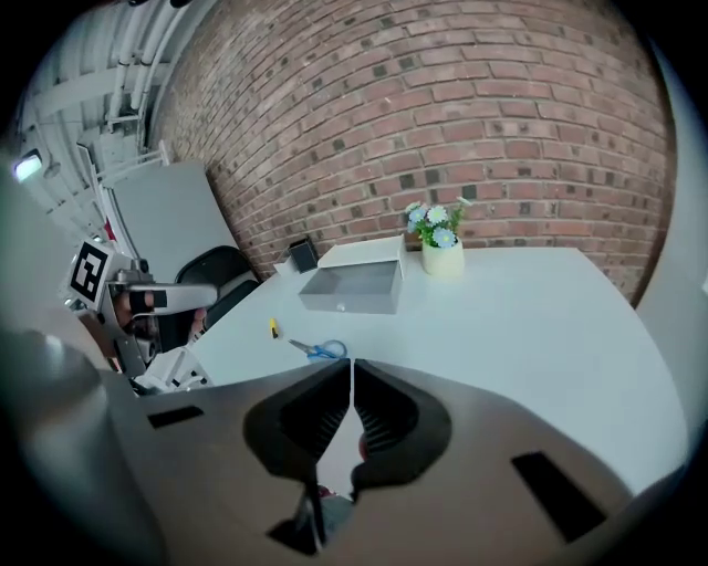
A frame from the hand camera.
### between the surface at [351, 234] and the surface at [349, 155] which is further from camera
Answer in JSON.
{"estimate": "surface at [351, 234]"}

### please estimate depth for the surface at [475, 191]
Measure in mm. Answer in JSON.
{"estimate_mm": 388}

### If you measured straight from the surface at [475, 191] to the surface at [210, 234] with a ruler, what would you get (mm)? Answer in JSON.
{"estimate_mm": 1169}

### The surface at [249, 212] to the surface at [434, 216], how far (mm)? Answer in JSON.
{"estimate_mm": 904}

### How far back from the lens is the surface at [436, 370] (mm)? Answer in JSON.
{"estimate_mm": 212}

